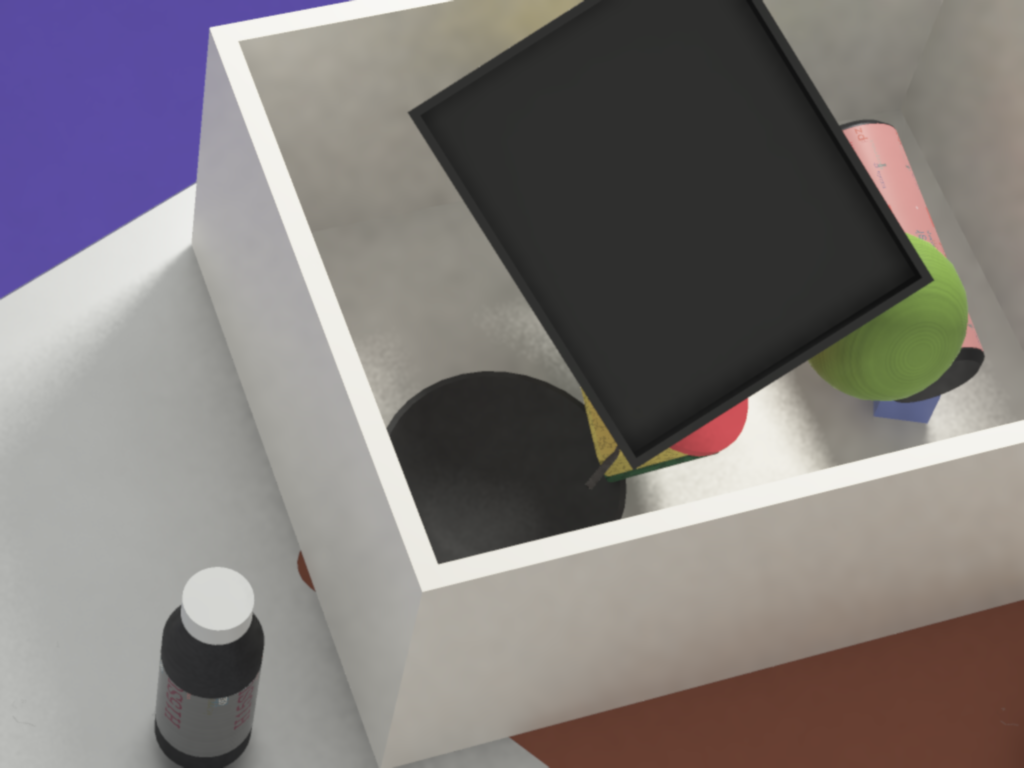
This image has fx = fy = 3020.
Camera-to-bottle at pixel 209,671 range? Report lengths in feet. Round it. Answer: 4 feet
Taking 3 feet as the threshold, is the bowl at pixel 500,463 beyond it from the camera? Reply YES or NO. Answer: YES
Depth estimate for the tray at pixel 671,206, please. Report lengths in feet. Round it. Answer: 4 feet
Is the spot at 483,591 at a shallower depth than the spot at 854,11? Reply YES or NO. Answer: YES
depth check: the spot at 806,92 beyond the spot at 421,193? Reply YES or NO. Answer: NO
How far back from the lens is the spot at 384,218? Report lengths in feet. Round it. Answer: 5 feet
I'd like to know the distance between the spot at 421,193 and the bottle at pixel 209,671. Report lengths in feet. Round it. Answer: 1 foot
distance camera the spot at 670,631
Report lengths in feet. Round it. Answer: 4 feet
